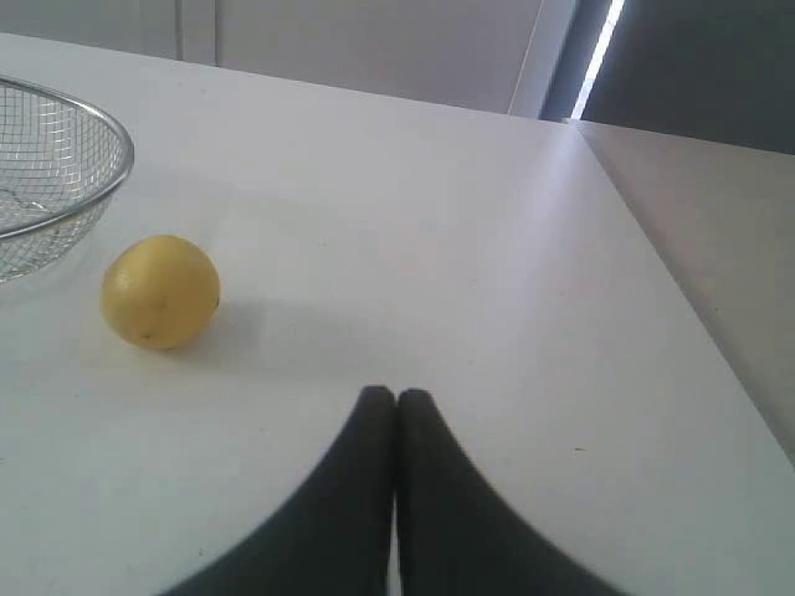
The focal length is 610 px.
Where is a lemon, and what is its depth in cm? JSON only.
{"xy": [162, 291], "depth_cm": 31.2}
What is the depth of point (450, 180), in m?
0.57
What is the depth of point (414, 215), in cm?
50.6
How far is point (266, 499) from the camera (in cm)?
27.8
